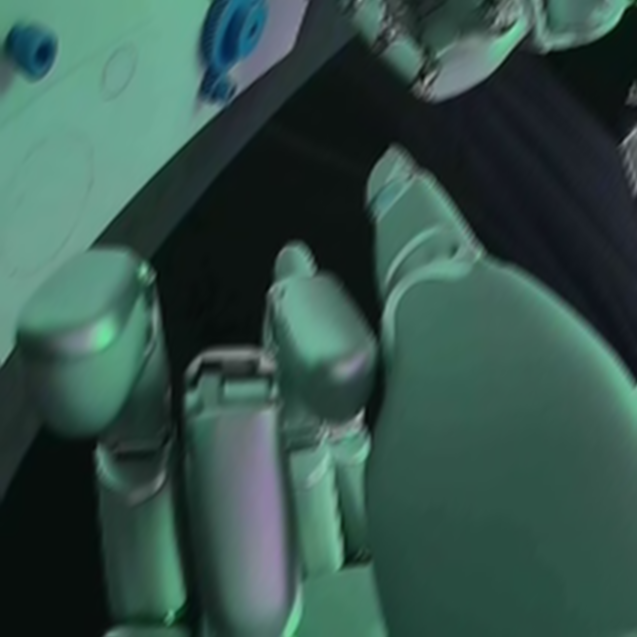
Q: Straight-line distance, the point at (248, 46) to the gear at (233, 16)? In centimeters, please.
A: 2.7 centimetres
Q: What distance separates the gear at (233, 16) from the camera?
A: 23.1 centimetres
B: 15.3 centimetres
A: A
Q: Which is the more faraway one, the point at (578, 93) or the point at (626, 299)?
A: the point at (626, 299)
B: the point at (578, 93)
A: B
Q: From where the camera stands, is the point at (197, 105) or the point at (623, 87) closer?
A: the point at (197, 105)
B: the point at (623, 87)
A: A
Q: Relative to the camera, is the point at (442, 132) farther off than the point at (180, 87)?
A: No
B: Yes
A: B
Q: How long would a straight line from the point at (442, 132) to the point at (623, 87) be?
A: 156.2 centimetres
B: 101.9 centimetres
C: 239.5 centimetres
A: C
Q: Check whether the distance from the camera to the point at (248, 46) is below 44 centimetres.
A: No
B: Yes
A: B
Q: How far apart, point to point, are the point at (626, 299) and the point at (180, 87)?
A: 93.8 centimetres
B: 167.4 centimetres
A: B
